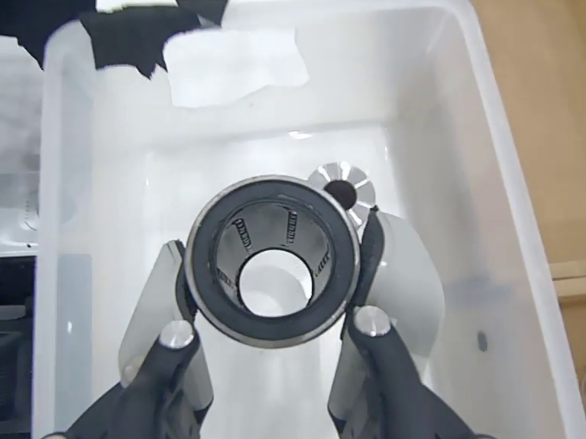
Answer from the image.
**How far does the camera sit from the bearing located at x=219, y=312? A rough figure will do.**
10cm

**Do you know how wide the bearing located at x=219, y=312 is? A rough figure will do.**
5cm

